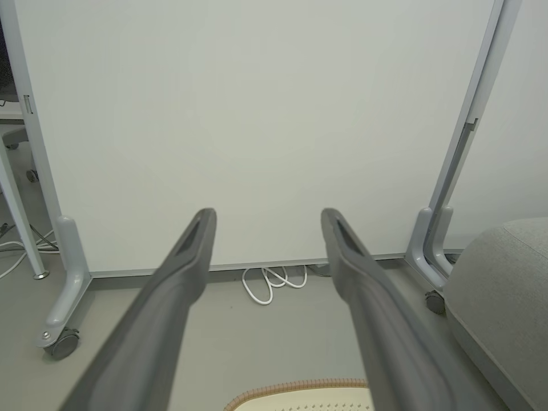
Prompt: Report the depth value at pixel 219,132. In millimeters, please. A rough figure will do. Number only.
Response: 612

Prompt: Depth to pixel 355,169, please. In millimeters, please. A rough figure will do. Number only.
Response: 712

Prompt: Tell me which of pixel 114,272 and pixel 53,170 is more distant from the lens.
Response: pixel 114,272

